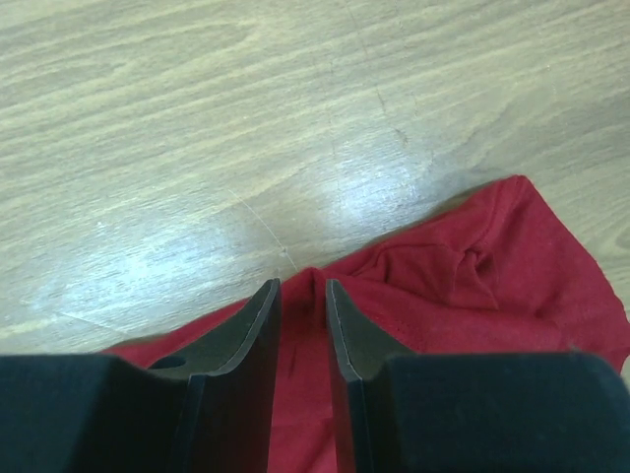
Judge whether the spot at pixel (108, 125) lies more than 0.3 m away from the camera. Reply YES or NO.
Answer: NO.
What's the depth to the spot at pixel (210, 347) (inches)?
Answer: Around 3.3 in.
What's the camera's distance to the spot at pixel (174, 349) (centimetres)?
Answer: It's 18.6 cm away.
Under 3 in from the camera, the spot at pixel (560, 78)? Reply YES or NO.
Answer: NO.
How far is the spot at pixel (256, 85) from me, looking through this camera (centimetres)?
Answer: The camera is 19.3 cm from the spot at pixel (256, 85).
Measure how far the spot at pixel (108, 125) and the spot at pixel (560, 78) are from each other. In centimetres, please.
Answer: Looks like 23.3 cm.
